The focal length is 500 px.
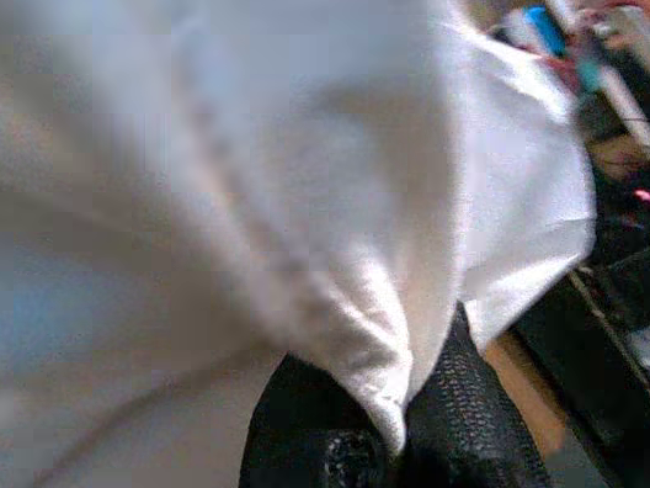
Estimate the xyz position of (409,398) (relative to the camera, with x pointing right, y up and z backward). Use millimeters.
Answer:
(11, -19, -62)

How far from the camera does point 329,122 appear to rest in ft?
0.212

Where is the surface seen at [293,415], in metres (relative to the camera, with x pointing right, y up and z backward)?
(-0.004, -0.021, -0.060)

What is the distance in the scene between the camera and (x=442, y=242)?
6.3 centimetres

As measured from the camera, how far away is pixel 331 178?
0.208 feet

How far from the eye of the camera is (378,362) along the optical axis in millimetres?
62

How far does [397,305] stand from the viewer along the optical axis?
0.207ft

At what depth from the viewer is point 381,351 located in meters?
0.062

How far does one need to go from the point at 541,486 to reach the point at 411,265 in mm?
29

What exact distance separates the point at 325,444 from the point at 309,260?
2.2 centimetres

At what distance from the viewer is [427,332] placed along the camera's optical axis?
0.064m

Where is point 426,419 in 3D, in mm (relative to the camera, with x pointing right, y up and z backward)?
(12, -21, -59)

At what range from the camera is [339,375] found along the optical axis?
0.061 m

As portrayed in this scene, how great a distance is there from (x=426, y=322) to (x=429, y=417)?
0.012m

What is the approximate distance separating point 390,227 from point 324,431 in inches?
1.03

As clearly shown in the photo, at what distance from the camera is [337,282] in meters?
0.062
